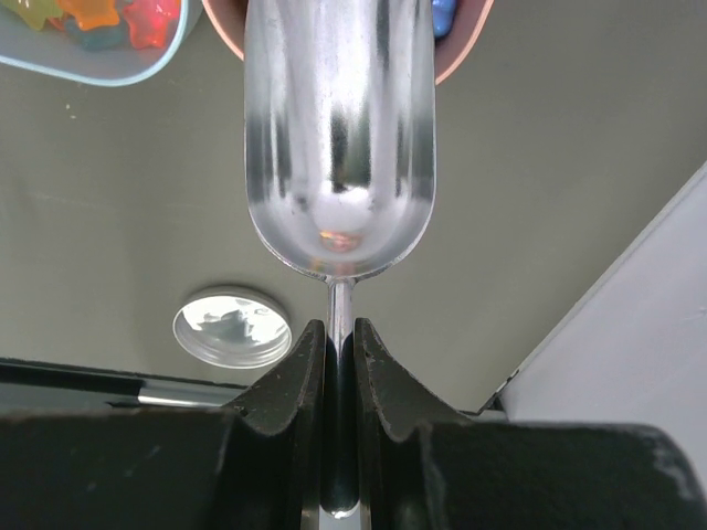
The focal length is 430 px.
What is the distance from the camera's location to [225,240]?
27.7 centimetres

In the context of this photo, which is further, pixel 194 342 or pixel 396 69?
pixel 194 342

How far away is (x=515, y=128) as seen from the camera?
229 millimetres

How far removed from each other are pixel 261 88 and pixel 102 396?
392mm

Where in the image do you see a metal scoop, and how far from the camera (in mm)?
(339, 145), 112 mm

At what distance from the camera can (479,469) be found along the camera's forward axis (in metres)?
0.032

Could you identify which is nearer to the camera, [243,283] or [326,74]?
[326,74]

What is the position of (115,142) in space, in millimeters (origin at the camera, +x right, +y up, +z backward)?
(-126, 67, -228)

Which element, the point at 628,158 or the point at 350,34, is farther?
the point at 628,158

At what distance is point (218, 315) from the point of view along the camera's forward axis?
32.1 centimetres

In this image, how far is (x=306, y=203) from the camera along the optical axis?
117 millimetres

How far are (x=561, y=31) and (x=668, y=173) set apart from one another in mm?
118

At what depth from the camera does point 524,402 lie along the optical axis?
0.438 meters

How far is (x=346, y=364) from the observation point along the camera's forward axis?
11.5 centimetres

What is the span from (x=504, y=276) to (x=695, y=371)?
13.4cm

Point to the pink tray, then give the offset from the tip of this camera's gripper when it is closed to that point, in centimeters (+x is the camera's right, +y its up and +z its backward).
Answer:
(466,42), offset (4.8, 10.9, -2.0)

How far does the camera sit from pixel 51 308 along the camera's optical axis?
0.317 meters

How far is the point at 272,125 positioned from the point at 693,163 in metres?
0.255

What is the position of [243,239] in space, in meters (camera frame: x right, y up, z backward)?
(-0.070, 0.019, -0.276)

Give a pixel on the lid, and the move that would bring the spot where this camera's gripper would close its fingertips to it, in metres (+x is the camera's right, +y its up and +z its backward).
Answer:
(233, 327), offset (-0.088, -0.025, -0.183)
